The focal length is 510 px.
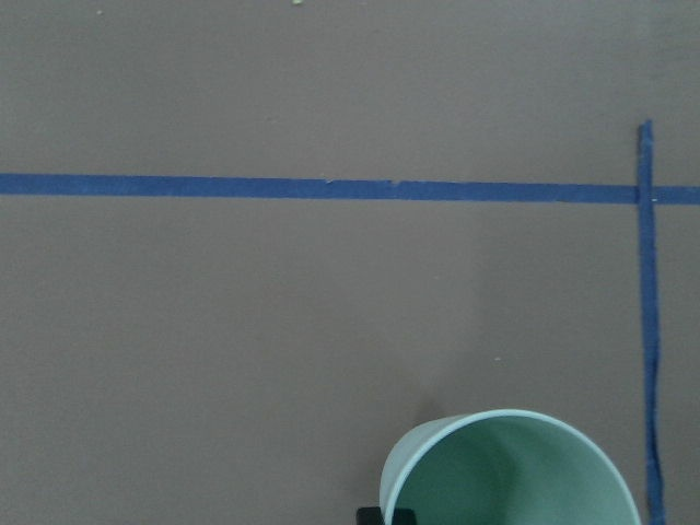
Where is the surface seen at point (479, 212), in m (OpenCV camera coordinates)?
(0.066, -0.026, 0.257)

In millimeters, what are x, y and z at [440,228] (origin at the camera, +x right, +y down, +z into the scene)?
(45, -18, 255)

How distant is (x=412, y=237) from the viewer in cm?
25.3

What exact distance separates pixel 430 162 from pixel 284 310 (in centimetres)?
10.4

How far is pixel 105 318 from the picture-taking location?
0.779ft

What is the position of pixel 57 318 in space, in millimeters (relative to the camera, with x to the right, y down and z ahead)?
(-136, 25, 235)

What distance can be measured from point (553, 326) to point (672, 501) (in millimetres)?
108

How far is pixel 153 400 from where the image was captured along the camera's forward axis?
0.237 m

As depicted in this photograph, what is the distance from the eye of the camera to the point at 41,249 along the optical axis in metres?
0.237

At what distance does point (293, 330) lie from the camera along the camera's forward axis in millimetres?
245

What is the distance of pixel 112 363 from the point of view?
0.236 m

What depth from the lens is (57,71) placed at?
24.3 centimetres

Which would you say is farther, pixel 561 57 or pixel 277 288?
pixel 561 57

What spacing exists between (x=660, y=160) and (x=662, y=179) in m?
0.011

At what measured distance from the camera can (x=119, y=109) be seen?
0.244 m

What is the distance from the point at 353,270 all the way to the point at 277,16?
13.3 centimetres

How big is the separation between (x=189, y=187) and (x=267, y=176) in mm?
38

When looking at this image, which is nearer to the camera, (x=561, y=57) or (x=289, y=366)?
(x=289, y=366)

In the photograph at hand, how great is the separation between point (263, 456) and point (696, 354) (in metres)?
0.227

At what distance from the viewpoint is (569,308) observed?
25.8cm
